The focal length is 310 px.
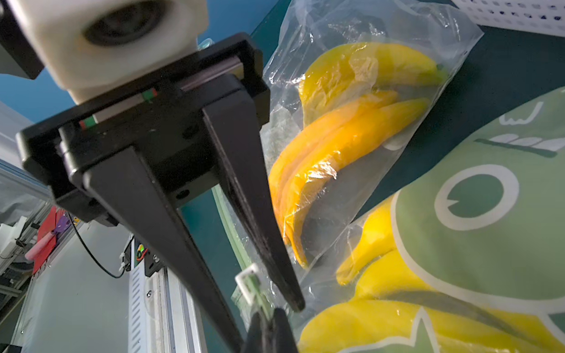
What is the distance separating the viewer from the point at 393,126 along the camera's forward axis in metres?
0.30

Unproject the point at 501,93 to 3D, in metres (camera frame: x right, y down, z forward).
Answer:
(0.190, -0.068, 0.280)

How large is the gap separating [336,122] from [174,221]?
0.763 feet

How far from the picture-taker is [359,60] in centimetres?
30.8

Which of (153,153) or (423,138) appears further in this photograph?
(423,138)

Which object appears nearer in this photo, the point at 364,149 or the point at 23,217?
the point at 364,149

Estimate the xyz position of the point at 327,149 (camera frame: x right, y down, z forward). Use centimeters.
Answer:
(4.5, -2.7, 31.8)

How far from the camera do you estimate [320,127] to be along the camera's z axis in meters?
0.33

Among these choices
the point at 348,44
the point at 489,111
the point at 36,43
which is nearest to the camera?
the point at 36,43

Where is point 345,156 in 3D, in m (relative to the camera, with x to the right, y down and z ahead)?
(0.063, -0.020, 0.316)

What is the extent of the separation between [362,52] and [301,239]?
0.618 feet

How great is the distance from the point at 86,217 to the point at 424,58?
297 millimetres

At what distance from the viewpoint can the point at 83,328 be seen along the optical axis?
538mm

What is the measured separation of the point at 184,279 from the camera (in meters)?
0.12

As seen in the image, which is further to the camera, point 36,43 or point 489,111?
point 489,111

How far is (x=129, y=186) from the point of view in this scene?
0.11m

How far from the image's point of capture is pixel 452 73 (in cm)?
30.1

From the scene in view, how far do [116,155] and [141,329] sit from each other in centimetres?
41.1

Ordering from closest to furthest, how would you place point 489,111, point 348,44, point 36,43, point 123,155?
point 36,43 → point 123,155 → point 489,111 → point 348,44

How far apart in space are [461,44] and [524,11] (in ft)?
0.16

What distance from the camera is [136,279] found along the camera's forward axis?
503mm

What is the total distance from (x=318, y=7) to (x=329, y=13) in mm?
17

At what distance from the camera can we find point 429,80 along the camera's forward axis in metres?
0.30
